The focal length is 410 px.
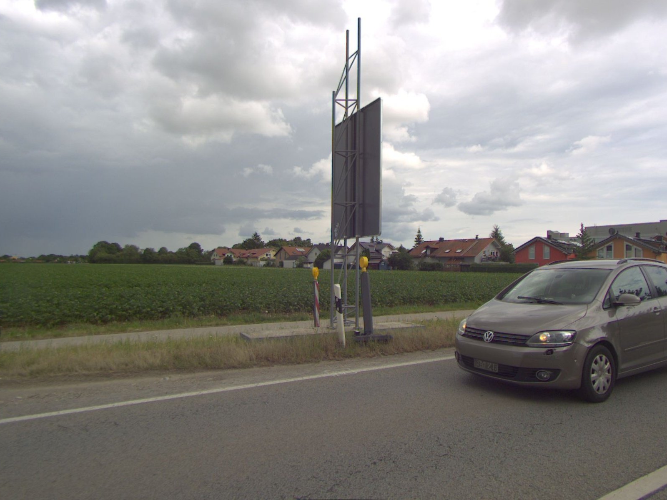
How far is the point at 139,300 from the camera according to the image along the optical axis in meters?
11.9

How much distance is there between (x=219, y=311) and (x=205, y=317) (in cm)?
89

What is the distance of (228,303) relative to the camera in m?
13.0

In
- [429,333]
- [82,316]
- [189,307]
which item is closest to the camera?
[429,333]

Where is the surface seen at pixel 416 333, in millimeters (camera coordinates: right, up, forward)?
(1541, -1488, 7553)

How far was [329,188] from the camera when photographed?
9335 millimetres

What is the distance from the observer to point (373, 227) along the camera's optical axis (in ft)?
25.2

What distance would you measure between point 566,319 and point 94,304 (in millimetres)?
11507

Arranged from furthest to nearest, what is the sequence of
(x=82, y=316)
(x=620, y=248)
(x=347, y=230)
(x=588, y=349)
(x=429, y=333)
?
(x=620, y=248) → (x=82, y=316) → (x=347, y=230) → (x=429, y=333) → (x=588, y=349)

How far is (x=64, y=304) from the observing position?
11172 millimetres

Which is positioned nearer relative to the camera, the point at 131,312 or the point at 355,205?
the point at 355,205

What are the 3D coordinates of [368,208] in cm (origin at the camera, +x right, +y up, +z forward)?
(66, 75, 775)

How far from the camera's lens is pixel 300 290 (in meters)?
15.0

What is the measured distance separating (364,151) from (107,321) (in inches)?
313

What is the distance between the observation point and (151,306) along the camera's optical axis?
12.1 metres

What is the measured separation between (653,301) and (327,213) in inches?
210

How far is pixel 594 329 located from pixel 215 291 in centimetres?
1222

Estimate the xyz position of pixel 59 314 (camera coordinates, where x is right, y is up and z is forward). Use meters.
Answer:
(-7.11, -1.61, 10.86)

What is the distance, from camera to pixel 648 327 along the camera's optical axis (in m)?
5.03

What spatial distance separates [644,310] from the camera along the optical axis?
16.5ft

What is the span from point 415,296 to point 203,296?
331 inches

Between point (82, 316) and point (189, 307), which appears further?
point (189, 307)

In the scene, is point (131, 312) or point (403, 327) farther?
point (131, 312)
